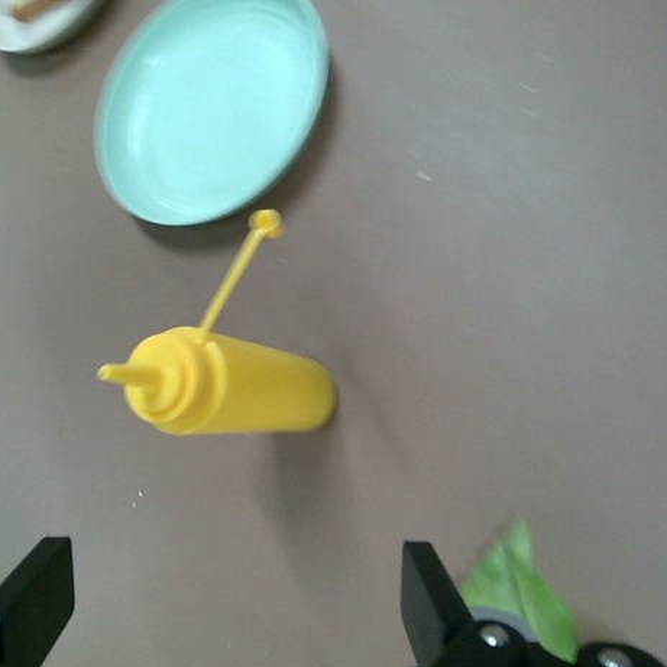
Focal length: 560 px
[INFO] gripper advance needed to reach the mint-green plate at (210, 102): 302 millimetres
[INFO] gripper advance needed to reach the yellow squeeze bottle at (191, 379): 67 millimetres
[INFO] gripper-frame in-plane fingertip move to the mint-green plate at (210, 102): Left: 41 millimetres, then up: 221 millimetres
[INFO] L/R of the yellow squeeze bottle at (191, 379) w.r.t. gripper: Left
